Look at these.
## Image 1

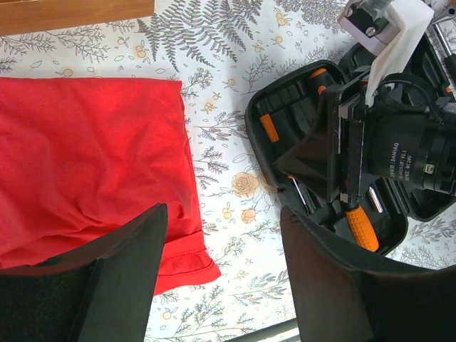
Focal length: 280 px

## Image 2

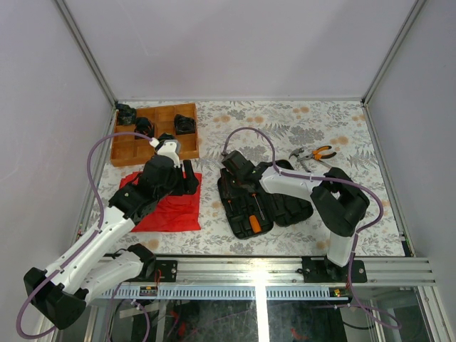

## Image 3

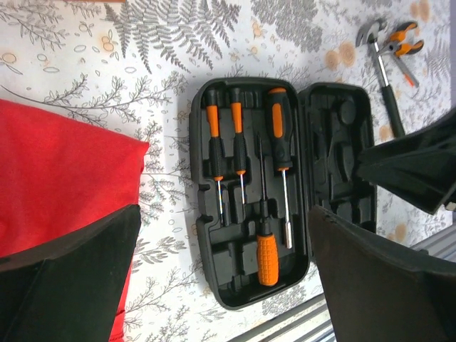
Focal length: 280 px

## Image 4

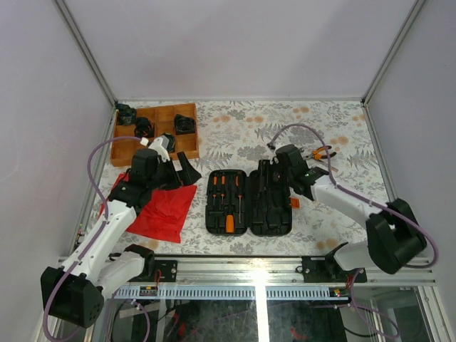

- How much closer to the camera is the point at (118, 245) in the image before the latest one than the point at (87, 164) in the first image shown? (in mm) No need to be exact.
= 144
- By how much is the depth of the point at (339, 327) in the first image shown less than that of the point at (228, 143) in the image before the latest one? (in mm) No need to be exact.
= 226
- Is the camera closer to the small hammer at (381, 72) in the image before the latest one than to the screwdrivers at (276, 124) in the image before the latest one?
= no
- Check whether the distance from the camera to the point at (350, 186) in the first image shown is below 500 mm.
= yes
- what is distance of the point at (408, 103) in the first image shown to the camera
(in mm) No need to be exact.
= 384
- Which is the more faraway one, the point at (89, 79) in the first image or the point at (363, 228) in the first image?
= point at (363, 228) in the first image
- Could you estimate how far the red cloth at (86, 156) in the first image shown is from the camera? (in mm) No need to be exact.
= 265
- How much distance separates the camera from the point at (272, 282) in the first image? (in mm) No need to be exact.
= 339
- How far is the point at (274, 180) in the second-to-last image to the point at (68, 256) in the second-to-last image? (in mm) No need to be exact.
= 273
